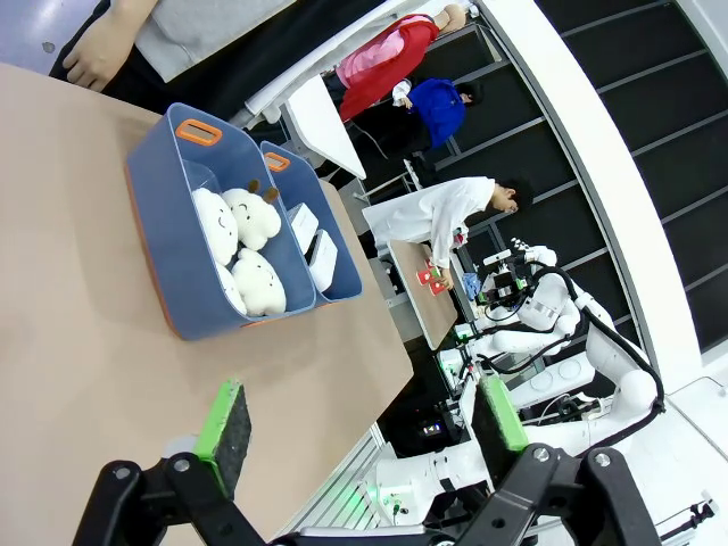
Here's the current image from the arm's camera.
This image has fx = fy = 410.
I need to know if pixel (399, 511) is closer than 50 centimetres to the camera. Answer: no
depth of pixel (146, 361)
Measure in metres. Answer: about 0.370 metres
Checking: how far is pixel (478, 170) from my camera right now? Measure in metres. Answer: about 4.586 metres
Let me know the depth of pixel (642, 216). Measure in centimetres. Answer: about 374.6 centimetres
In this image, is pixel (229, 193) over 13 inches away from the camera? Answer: yes
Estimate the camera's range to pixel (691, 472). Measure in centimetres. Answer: about 247.0 centimetres
